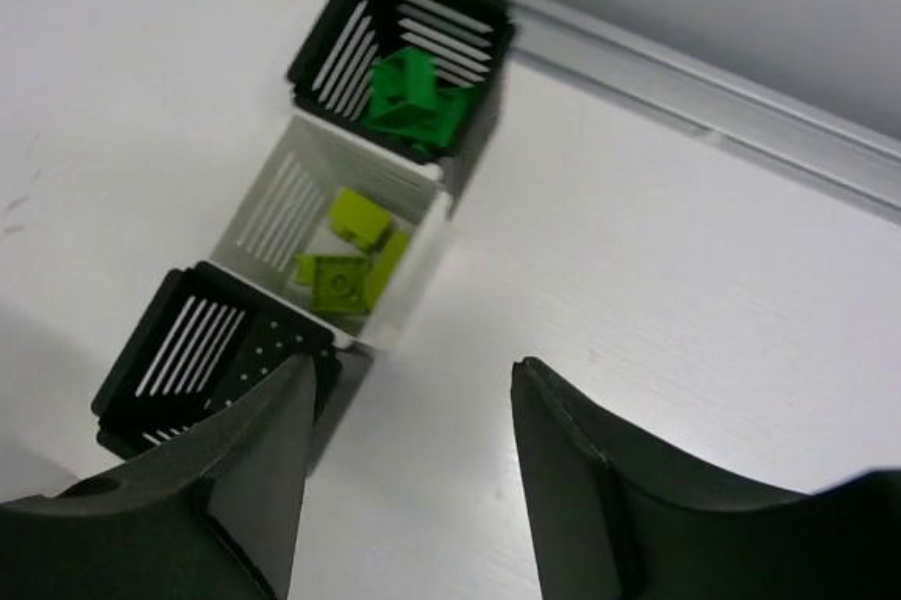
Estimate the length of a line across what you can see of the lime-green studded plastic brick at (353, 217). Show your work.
Real size ~ 3.3 cm
Opposite edges: (333, 205), (382, 235)
Size in the image = sqrt((382 - 333)**2 + (235 - 205)**2) = 57 px
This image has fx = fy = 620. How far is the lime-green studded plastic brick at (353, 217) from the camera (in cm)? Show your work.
Depth = focal length * real size / size in the image = 620 * 3.3 / 57 = 35.9 cm
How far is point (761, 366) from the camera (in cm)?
33.8
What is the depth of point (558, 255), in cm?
35.6
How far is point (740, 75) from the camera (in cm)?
38.2
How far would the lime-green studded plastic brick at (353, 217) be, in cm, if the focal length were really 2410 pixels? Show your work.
Depth = focal length * real size / size in the image = 2410 * 3.3 / 57 = 139.5 cm
